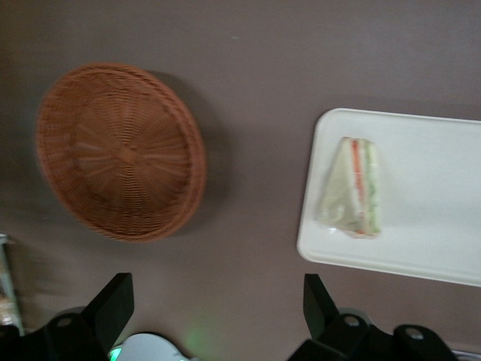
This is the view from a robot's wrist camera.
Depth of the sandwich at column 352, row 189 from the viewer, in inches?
18.5 inches
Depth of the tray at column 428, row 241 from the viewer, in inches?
18.8 inches
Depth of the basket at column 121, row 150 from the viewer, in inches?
19.9 inches
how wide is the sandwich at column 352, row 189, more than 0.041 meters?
yes
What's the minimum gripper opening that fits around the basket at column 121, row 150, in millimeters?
291 millimeters
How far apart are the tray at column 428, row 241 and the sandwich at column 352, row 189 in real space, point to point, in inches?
6.1 inches
